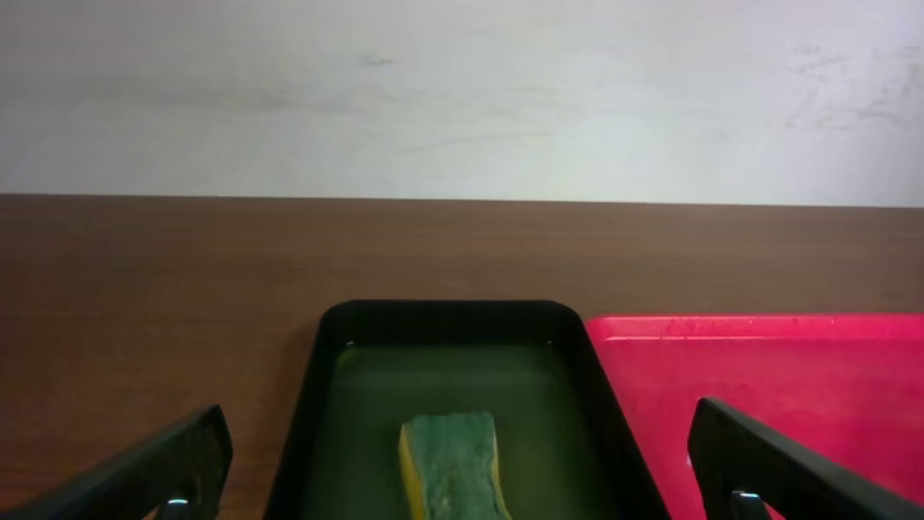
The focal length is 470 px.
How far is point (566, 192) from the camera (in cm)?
64.4
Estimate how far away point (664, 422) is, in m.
0.319
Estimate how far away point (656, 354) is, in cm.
37.8
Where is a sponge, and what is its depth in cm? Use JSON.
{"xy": [455, 462], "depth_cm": 25.1}
